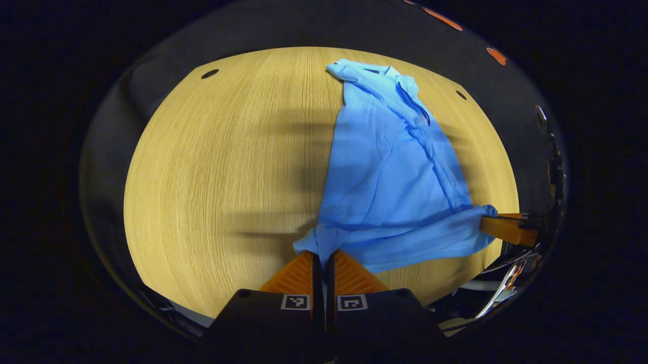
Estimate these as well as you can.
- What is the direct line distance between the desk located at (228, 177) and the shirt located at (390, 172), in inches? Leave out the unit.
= 8.7
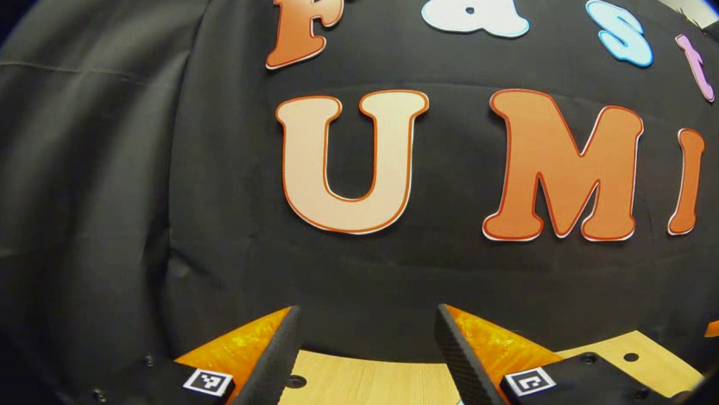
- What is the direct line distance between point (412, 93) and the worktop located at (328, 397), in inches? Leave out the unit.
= 29.0
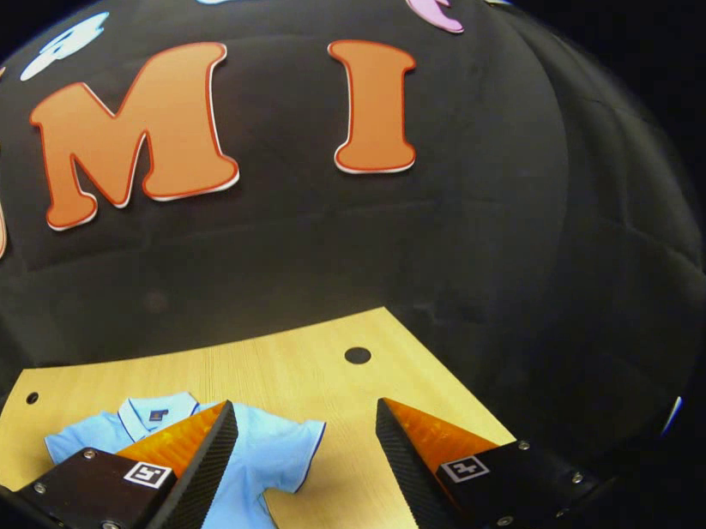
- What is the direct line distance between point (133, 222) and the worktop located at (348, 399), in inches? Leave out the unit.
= 19.9
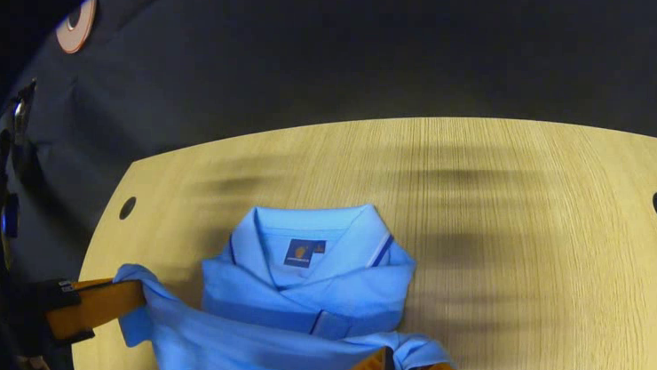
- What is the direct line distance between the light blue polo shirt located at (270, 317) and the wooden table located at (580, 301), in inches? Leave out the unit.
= 11.0
